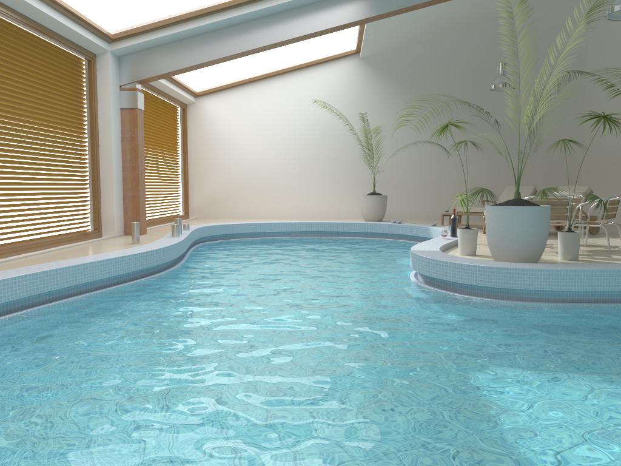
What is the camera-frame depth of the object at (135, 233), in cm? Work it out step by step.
Edges: (135, 221), (135, 244)
Actual span across the view ≈ 33.1 cm
Span in the image = 244 − 221 = 23 px
Focal length ≈ 540 px
Distance = focal length × actual span / span in the image = 540 × 33.1 / 23 = 777.1 cm
